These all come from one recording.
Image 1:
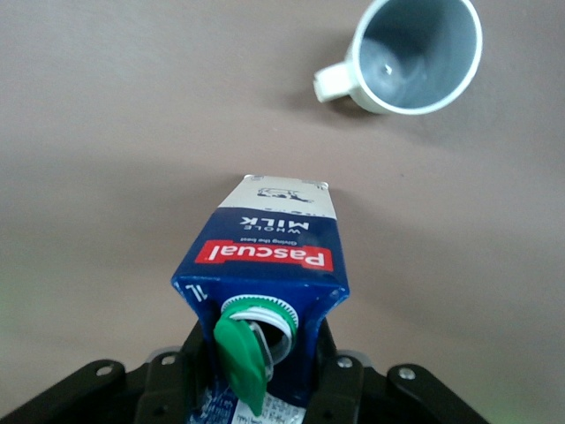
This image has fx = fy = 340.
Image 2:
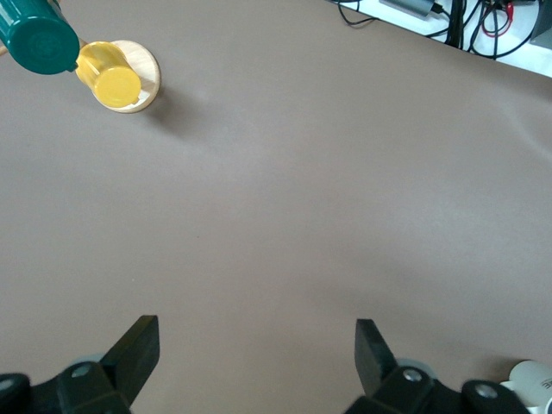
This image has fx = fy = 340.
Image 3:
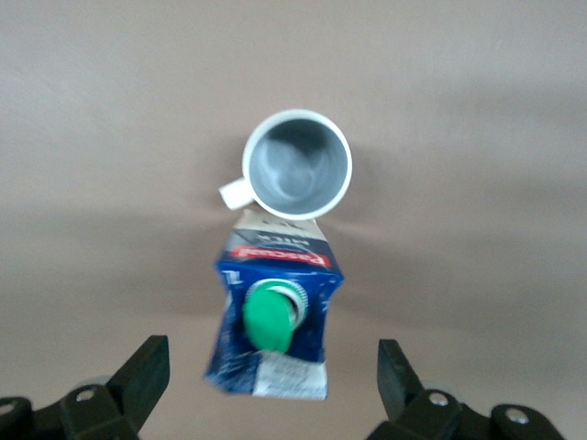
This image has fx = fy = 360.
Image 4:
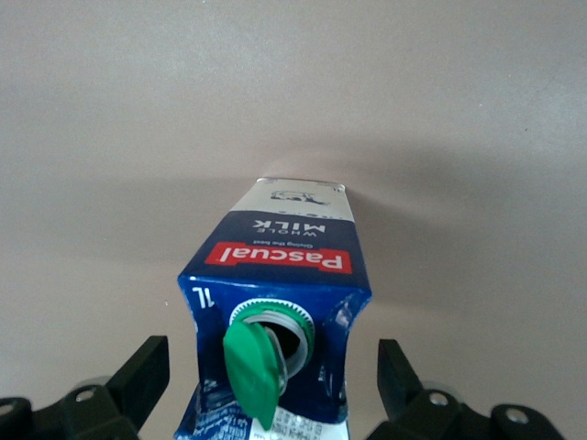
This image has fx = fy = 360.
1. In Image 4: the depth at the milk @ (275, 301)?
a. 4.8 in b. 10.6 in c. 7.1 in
a.
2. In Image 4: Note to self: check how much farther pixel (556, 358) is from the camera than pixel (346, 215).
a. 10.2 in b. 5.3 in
b.
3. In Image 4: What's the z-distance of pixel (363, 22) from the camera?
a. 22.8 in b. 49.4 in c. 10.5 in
c.
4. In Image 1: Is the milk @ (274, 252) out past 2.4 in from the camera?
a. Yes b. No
a.
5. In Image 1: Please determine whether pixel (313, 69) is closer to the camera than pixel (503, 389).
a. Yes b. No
a.
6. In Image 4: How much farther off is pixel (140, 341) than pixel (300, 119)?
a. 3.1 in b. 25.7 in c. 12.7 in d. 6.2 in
a.
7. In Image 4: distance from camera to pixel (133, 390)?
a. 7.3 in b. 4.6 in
b.
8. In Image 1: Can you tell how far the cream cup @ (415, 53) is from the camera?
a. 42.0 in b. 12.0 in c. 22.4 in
b.
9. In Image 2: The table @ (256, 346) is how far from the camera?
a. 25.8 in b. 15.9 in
a.
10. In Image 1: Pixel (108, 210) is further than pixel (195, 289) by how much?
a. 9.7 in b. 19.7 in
a.
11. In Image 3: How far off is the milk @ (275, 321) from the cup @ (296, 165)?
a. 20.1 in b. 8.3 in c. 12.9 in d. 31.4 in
b.
